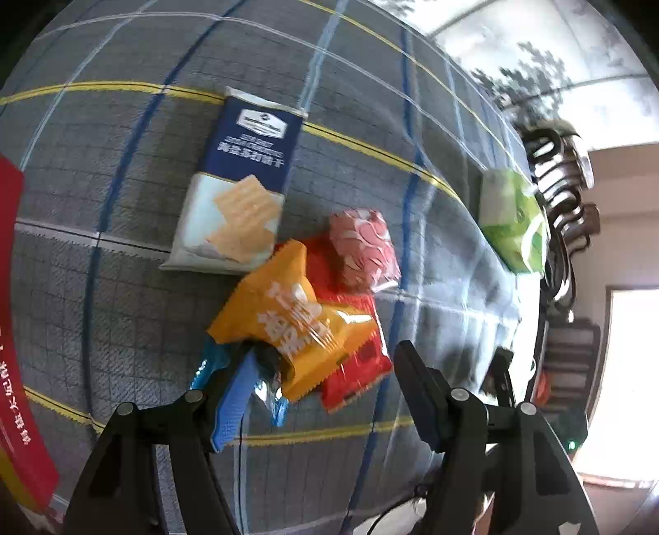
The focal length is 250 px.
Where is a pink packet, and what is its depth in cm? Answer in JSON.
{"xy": [363, 243], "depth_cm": 13.7}
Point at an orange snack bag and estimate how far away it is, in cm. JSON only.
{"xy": [288, 317], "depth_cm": 11.0}
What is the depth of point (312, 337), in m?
0.113
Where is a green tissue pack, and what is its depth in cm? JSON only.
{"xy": [515, 222], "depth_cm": 22.6}
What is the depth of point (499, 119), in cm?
37.2
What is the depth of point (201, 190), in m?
0.115
